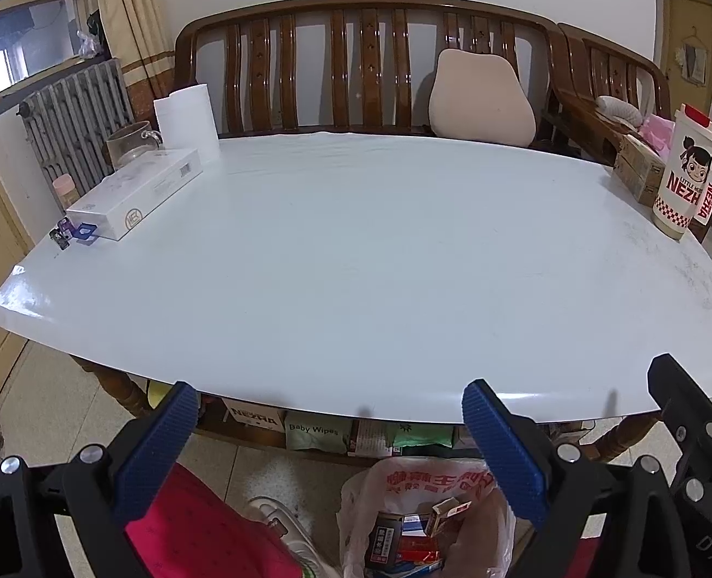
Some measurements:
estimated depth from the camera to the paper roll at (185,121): 41.8 centimetres
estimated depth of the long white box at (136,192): 34.4 centimetres
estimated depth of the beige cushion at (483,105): 101.2 centimetres
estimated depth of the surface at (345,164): 44.6 centimetres
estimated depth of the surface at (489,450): 8.7 centimetres
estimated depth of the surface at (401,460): 44.1 centimetres
